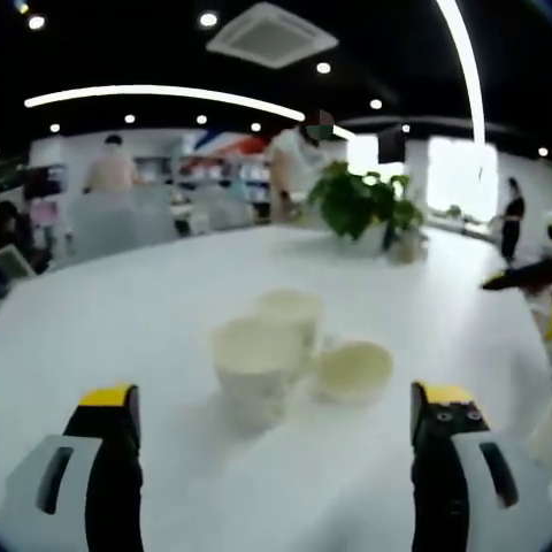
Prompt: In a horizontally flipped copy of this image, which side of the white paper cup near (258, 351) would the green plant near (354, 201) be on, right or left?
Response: left

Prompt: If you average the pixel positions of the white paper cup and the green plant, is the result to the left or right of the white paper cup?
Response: right

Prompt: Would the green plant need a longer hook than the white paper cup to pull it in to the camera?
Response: yes

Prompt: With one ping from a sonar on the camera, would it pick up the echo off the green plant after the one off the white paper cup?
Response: yes

